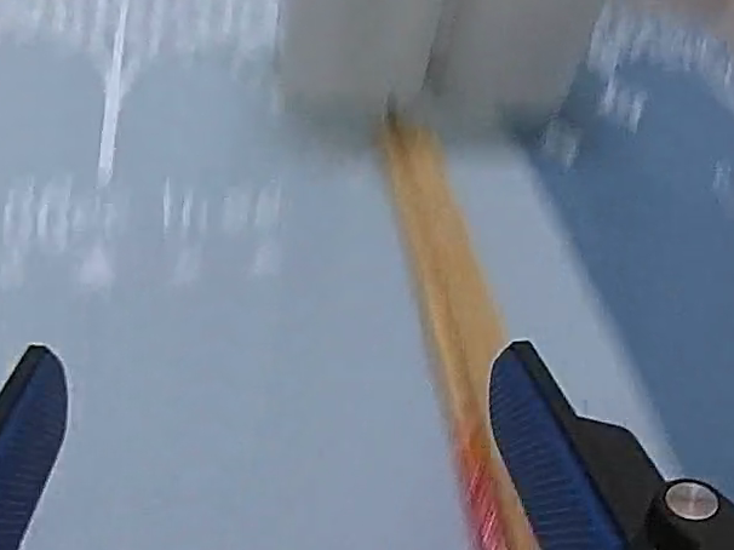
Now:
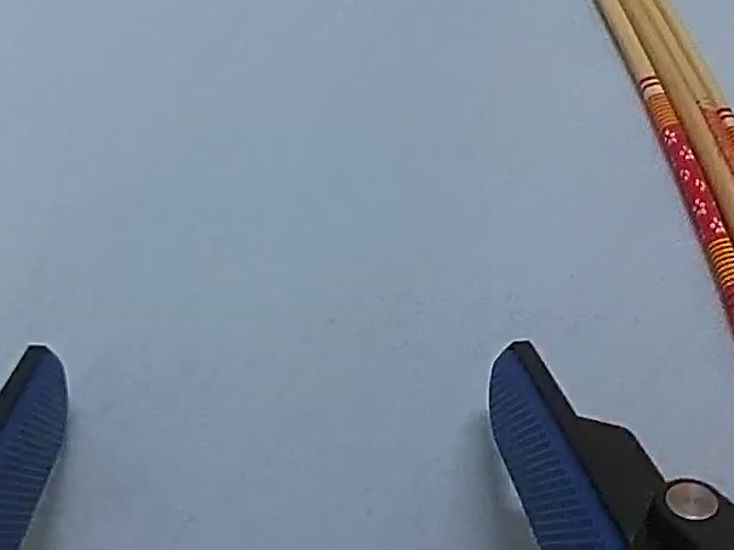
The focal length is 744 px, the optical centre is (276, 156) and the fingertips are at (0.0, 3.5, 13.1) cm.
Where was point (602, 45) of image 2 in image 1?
[428, 383]
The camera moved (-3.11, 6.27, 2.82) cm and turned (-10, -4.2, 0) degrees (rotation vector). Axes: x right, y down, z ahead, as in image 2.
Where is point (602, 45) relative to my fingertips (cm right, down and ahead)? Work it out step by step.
Same point in image 1: (428, 383)
Lens distortion: too large to triangulate
Depth by eye ≈ 19.9 cm
Right of the camera ≈ 9.4 cm
Down from the camera ≈ -3.2 cm
From the fingertips = (right, down, depth) - fingertips = (9.4, -3.2, 19.9) - (0.0, 3.5, 13.1) = (9.4, -6.7, 6.8) cm
Between the fingers? no
